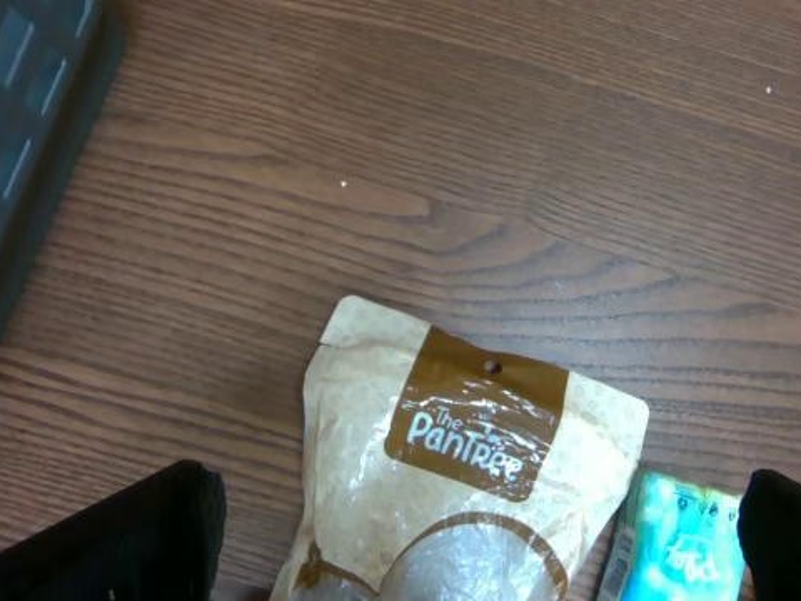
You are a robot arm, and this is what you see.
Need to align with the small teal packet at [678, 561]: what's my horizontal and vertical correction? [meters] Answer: 0.086 m to the right / 0.128 m down
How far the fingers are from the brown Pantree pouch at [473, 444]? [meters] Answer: 0.137 m
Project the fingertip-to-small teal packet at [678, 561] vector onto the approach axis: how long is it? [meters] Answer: 0.087 m
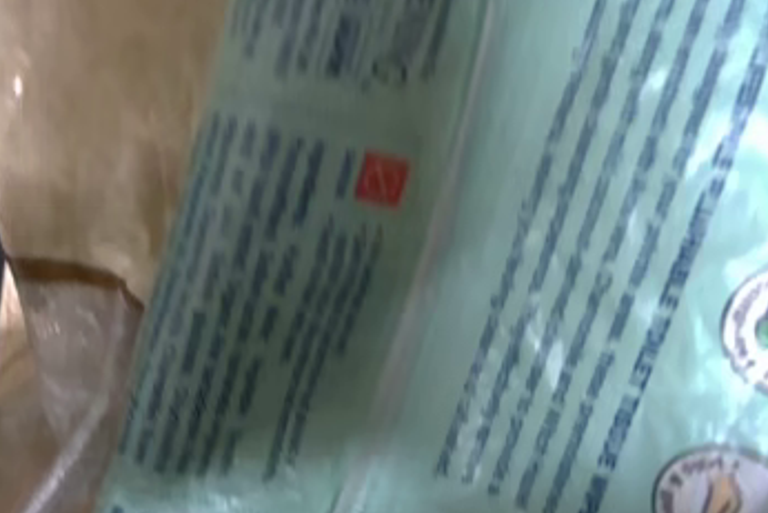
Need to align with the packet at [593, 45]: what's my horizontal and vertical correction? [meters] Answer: 0.030 m to the right / 0.057 m up
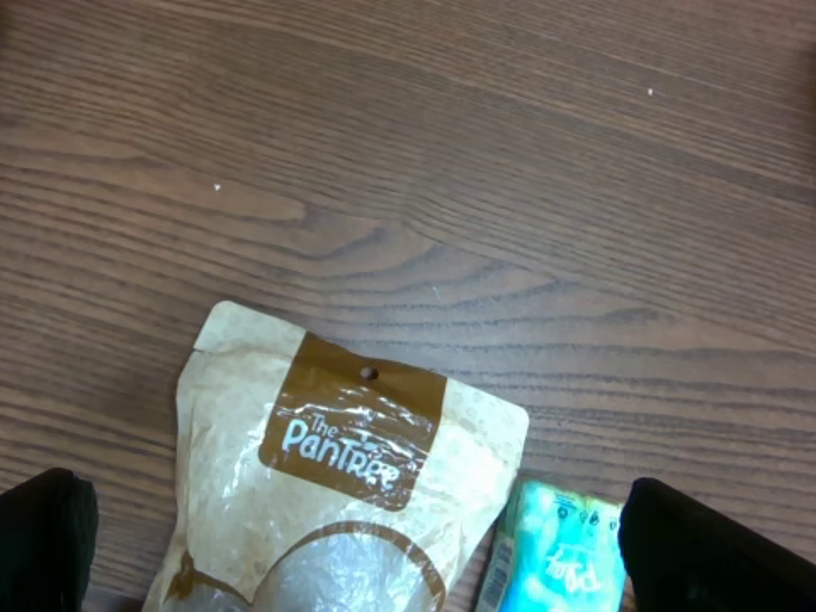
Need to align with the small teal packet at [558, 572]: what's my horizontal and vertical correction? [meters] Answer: 0.086 m to the right / 0.128 m down
